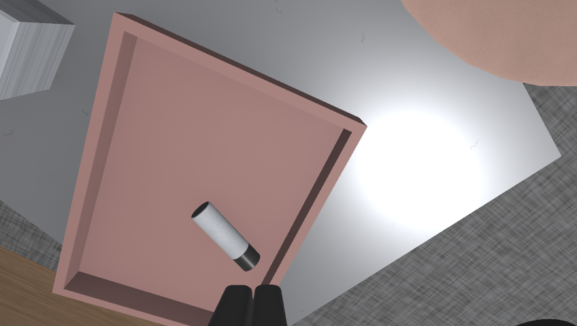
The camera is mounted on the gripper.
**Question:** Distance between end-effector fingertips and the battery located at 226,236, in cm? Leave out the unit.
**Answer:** 10.8

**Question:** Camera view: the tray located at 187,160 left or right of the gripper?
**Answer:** left

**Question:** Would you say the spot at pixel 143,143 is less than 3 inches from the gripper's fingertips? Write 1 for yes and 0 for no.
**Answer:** 0

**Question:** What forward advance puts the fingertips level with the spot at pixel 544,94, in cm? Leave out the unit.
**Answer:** 11.5

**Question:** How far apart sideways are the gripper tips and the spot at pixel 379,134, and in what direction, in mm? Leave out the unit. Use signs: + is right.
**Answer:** +62

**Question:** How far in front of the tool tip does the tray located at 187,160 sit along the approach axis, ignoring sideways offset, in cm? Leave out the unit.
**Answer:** 10.7

